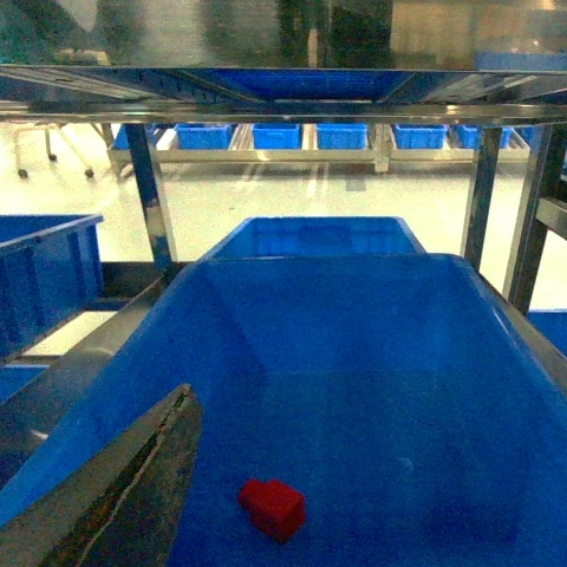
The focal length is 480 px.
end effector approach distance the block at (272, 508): 18.0 centimeters
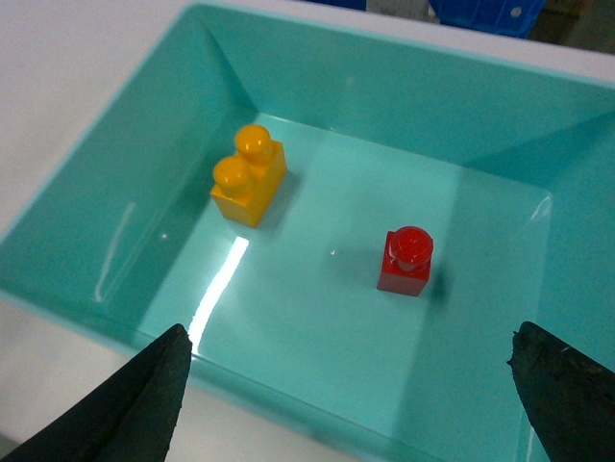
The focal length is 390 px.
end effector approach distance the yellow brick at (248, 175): 17.5 centimeters
